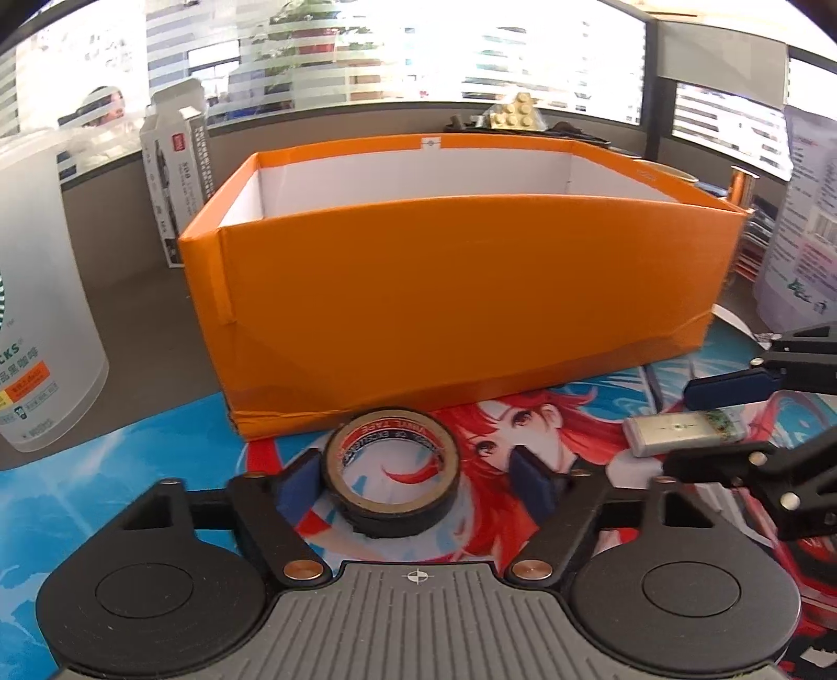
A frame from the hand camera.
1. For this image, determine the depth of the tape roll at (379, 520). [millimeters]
Approximately 131 mm.
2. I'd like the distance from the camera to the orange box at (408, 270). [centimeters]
13.4 cm.
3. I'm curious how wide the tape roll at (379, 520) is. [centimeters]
The tape roll at (379, 520): about 5.1 cm.
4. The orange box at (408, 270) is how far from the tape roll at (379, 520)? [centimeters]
About 8.9 cm apart.
